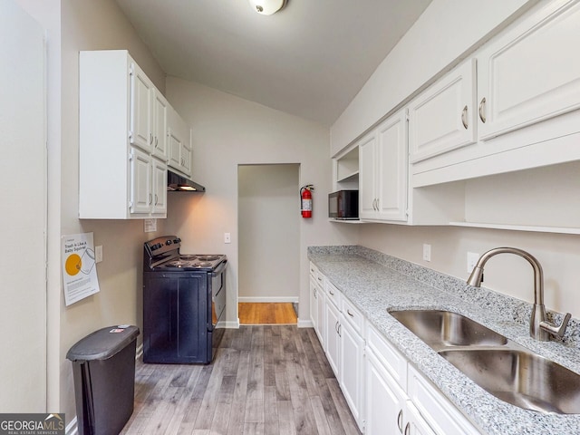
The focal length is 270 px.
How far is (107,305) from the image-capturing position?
6.84 ft

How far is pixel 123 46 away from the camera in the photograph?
2.32m

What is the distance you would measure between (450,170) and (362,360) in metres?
1.15

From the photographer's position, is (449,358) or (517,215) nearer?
(449,358)

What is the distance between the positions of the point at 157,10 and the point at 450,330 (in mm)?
3133

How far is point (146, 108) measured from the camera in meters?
2.01

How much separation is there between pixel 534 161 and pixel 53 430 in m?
2.75

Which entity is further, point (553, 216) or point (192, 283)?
point (192, 283)

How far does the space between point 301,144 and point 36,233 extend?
8.83 ft

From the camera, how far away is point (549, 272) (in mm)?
1147

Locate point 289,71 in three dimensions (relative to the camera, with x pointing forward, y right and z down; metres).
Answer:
(2.44, 0.00, -1.35)

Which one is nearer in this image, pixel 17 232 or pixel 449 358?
pixel 449 358

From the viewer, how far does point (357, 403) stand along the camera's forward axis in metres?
1.62

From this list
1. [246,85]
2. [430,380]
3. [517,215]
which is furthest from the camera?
[246,85]

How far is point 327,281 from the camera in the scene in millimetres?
2395

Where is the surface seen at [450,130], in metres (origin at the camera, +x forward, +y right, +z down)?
(1.28, 0.77, -0.42)

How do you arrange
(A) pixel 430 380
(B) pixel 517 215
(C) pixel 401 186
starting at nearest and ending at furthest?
(A) pixel 430 380 → (B) pixel 517 215 → (C) pixel 401 186

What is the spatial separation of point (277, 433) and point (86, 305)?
1543mm

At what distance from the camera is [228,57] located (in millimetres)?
2531

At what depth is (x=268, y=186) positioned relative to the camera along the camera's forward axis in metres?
4.39

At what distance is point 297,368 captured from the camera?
246 centimetres

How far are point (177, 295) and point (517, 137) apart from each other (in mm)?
2684

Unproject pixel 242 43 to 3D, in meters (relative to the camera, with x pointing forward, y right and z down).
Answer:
(2.23, -0.40, -1.47)
